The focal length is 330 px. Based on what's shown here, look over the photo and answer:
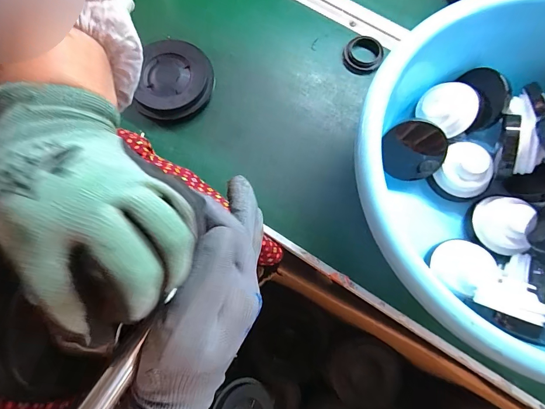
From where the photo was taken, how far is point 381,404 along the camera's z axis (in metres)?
0.54

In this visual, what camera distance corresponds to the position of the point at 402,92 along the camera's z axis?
1.410 ft

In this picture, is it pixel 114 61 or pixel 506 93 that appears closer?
pixel 114 61

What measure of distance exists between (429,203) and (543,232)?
11.8 cm

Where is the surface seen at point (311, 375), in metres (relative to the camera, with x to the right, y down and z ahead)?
(0.066, 0.298, 0.573)

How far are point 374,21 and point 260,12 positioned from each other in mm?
169

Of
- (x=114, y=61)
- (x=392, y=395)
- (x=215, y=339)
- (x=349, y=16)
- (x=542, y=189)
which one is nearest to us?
(x=215, y=339)

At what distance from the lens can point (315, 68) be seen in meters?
0.48

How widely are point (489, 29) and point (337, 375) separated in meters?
0.55

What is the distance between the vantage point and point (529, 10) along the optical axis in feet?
1.18

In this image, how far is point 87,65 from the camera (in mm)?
203

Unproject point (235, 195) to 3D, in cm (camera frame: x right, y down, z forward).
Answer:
(-3.0, -0.7, 26.0)

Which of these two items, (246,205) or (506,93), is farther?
(506,93)

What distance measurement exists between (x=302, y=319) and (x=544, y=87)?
1.602 feet

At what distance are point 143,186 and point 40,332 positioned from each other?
4.85 inches

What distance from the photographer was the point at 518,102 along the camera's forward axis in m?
0.42

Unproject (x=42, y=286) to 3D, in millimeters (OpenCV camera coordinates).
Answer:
(-102, 36, 143)

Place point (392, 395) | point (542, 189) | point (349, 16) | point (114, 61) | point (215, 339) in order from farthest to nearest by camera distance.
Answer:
point (392, 395) → point (349, 16) → point (542, 189) → point (114, 61) → point (215, 339)

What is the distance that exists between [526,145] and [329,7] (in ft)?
1.06

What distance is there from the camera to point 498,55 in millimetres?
402

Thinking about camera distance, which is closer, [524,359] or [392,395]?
[524,359]

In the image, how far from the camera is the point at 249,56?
0.48m

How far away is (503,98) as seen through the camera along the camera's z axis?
40.6cm
